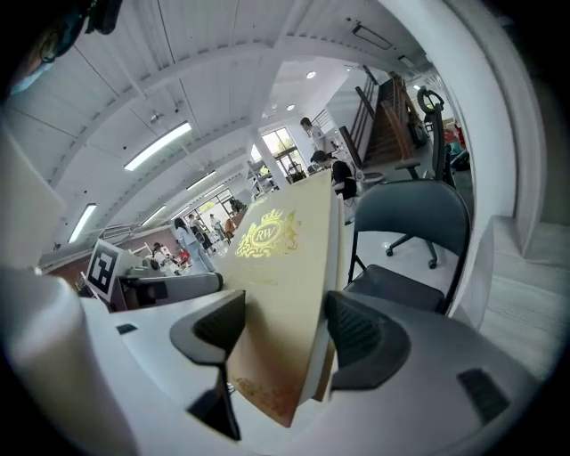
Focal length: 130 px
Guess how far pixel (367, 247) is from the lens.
1.21 m.
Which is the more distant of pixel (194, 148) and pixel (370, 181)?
Pixel (194, 148).
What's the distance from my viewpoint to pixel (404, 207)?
0.34 m.
